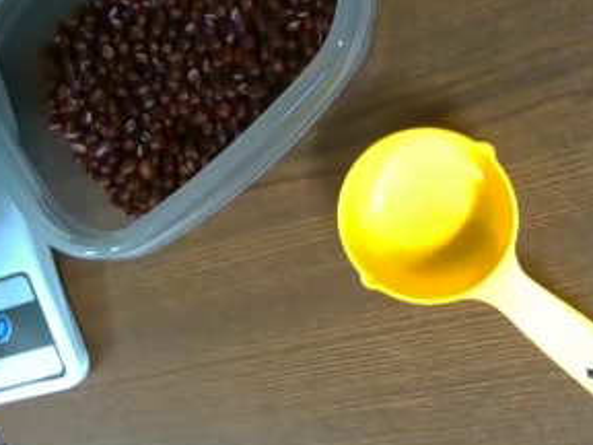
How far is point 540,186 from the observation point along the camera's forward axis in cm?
25.4

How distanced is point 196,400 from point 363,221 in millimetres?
131

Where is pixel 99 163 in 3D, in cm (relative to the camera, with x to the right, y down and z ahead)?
(-8.0, -2.4, 27.7)

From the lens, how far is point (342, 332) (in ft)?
0.955

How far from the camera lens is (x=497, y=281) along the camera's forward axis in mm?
259

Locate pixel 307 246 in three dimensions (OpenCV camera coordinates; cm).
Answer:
(0.6, 1.0, 29.3)

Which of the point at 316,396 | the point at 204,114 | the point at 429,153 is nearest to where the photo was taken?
the point at 429,153

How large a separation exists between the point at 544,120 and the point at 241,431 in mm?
193

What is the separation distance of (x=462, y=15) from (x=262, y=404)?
191 millimetres

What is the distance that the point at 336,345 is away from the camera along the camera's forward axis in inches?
11.53

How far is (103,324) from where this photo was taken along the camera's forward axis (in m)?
0.340

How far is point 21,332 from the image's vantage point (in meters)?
0.337

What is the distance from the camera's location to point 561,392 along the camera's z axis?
0.848 feet

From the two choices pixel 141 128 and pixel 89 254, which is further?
pixel 141 128

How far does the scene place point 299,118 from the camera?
21.6 centimetres

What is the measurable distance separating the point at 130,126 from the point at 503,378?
181 millimetres

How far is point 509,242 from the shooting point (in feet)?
0.763

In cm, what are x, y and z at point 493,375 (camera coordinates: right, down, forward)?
(8.0, 6.2, 26.8)

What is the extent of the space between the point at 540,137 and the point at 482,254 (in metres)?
0.052

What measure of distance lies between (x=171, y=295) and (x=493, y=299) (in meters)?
0.150

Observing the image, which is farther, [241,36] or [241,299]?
[241,299]

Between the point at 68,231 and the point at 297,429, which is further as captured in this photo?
the point at 297,429

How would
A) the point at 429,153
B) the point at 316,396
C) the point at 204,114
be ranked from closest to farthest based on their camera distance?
the point at 429,153, the point at 204,114, the point at 316,396
